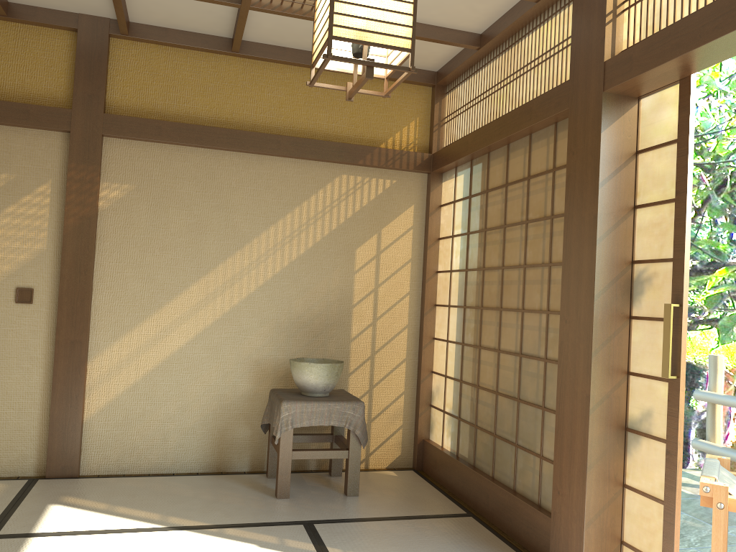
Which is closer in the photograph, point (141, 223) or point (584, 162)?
point (584, 162)

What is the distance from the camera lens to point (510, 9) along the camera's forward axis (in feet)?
12.3

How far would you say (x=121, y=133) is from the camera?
420cm

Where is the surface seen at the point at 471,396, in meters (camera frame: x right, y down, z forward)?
(0.67, 0.78, 4.13)

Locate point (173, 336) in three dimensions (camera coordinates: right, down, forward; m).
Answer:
(-1.32, 0.41, 4.34)

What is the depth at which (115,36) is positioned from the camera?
423cm

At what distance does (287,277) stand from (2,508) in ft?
7.16

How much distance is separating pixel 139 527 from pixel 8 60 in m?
3.01

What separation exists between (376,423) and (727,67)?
21.9 ft

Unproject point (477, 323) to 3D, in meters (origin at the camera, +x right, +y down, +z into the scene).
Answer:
(0.71, 0.31, 4.11)

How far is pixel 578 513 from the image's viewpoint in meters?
2.83

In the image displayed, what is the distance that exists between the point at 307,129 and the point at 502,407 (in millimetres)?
2380

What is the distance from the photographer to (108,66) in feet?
13.9

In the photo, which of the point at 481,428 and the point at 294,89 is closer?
the point at 481,428

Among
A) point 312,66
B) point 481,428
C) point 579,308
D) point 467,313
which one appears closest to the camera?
point 312,66

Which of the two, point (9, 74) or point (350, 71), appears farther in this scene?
point (9, 74)

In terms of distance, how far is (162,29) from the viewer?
14.1 ft

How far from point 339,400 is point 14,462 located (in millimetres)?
2111

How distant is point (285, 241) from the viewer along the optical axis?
456 cm

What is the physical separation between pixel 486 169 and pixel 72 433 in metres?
3.15

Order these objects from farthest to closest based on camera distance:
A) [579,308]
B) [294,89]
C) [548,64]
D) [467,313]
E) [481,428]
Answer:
[294,89] → [467,313] → [481,428] → [548,64] → [579,308]

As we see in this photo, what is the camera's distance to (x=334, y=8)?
1534 mm

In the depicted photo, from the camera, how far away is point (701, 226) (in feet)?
26.5
